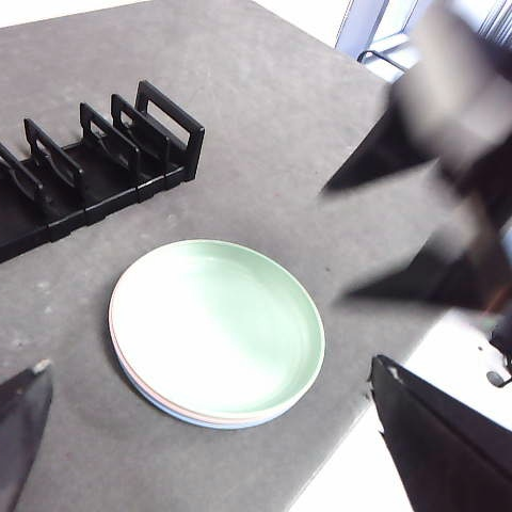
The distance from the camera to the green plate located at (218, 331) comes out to 0.492 m.
